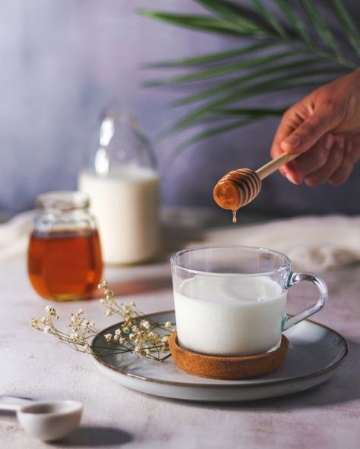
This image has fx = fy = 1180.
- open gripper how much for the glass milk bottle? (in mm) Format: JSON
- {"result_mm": 92}
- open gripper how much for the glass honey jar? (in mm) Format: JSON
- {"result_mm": 71}
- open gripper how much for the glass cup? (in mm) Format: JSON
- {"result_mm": 84}
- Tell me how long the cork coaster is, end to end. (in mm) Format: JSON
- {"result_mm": 82}
